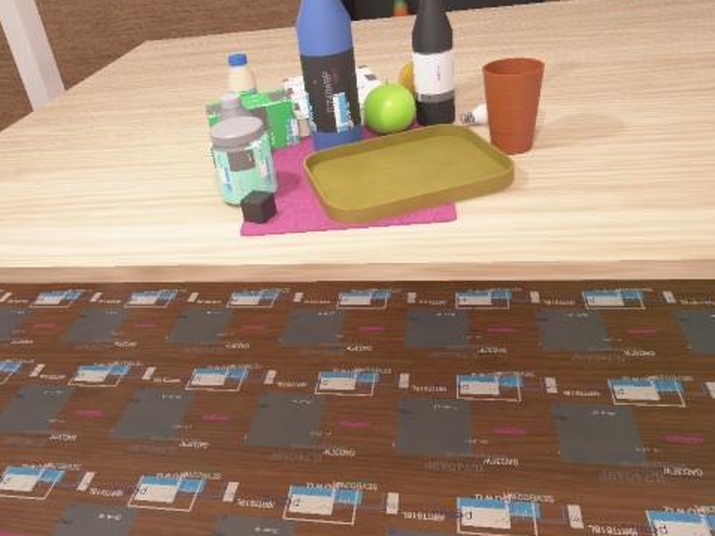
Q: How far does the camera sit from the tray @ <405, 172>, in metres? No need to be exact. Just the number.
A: 0.84
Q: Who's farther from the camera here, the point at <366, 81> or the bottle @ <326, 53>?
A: point at <366, 81>
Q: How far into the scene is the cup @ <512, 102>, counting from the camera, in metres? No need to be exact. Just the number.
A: 0.81
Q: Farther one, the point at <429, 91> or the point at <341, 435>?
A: point at <341, 435>
